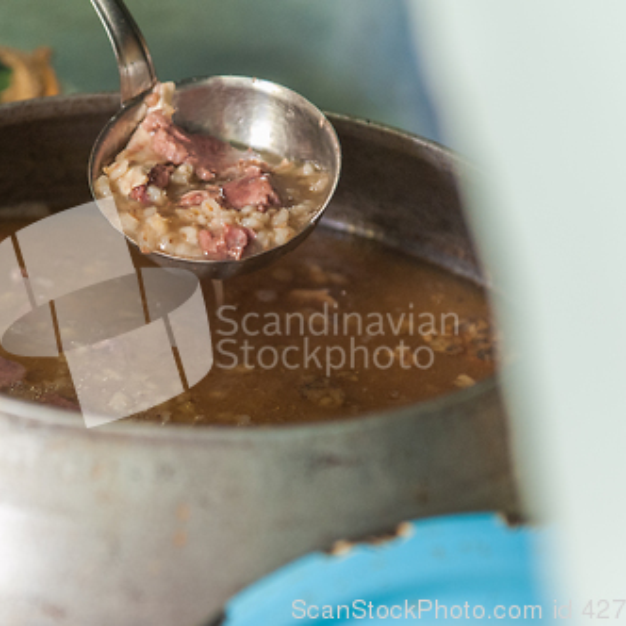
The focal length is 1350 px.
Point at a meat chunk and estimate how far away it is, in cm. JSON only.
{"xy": [185, 146], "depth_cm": 59.1}
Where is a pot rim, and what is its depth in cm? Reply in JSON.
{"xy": [59, 415], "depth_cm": 41.3}
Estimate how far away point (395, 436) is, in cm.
42.2
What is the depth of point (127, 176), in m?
0.570
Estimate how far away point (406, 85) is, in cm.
73.2
